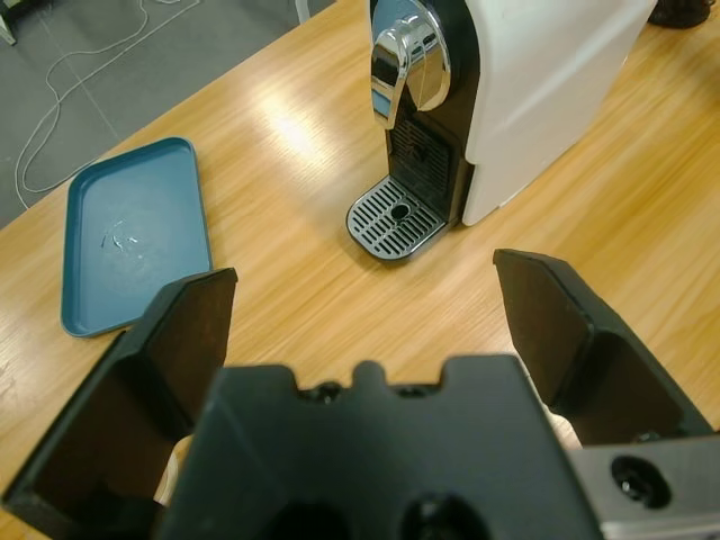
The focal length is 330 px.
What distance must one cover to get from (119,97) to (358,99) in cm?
199.2

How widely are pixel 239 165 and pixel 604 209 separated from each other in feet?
1.347

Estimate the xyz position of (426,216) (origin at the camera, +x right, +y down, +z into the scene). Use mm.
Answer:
(58, -73, 325)

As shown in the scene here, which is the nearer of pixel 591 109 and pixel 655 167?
pixel 591 109

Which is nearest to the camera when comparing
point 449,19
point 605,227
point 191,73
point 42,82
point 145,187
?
point 449,19

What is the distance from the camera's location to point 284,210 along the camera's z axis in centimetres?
38.1

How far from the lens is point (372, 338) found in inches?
12.37

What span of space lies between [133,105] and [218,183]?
1.828 meters

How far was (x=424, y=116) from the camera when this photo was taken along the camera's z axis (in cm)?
24.0

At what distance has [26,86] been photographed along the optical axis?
191.7 centimetres

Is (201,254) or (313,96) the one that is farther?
(313,96)

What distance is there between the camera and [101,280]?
37.5 centimetres

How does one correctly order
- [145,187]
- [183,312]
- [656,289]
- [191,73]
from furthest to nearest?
[191,73] → [145,187] → [656,289] → [183,312]

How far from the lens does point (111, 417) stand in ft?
0.220

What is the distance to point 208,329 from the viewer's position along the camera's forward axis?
100mm

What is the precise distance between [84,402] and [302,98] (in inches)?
18.59

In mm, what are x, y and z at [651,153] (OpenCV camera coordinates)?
(301, -146, 348)

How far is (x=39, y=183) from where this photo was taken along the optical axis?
1.573 metres

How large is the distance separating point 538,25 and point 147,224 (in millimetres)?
419

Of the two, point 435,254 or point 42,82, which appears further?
point 42,82

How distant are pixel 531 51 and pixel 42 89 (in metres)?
2.820

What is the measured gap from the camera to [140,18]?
200.0 cm

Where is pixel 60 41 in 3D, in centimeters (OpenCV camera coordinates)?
(-199.4, -162.7, 205.5)
